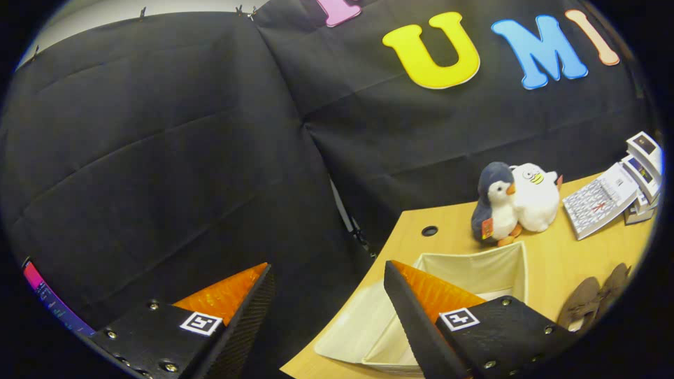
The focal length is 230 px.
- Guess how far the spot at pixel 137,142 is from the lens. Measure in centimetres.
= 49.9
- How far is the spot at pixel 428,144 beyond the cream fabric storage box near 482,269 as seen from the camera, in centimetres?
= 48.8
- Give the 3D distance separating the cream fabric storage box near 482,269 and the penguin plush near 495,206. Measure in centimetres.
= 20.9
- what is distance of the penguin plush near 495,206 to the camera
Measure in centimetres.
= 45.9
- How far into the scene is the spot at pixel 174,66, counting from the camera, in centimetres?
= 57.5
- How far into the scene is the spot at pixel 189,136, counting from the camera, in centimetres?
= 64.3
